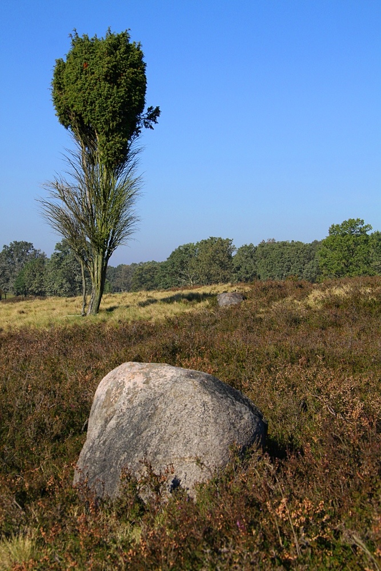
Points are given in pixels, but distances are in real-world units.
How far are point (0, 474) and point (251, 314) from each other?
33.6ft

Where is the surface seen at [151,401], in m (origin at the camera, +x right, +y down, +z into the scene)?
(-0.42, 1.26, 4.18)

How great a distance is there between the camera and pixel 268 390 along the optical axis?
6.02m

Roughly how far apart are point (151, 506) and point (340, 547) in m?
1.51

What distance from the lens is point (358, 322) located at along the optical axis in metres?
11.1

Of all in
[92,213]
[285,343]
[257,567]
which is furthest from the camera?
[92,213]

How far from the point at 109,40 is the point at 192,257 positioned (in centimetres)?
6252

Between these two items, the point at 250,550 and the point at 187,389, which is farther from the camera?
the point at 187,389

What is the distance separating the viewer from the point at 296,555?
8.91 feet

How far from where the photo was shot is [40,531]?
3.28 meters

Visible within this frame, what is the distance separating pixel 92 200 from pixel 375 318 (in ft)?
42.2

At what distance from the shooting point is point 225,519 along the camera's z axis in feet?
9.70

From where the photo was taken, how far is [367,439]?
410cm

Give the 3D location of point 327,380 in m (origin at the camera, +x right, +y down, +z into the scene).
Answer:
(2.09, 1.45, 5.92)

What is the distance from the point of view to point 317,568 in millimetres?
2645

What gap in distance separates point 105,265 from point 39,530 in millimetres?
15779

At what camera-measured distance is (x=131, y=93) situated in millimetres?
16953

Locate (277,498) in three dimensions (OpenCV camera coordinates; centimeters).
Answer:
(71, 175, 319)

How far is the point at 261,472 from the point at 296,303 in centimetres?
1279

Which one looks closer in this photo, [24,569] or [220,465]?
[24,569]

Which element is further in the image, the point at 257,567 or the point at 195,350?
the point at 195,350

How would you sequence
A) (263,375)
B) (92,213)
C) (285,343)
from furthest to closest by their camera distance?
(92,213) → (285,343) → (263,375)

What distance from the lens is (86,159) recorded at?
18078mm
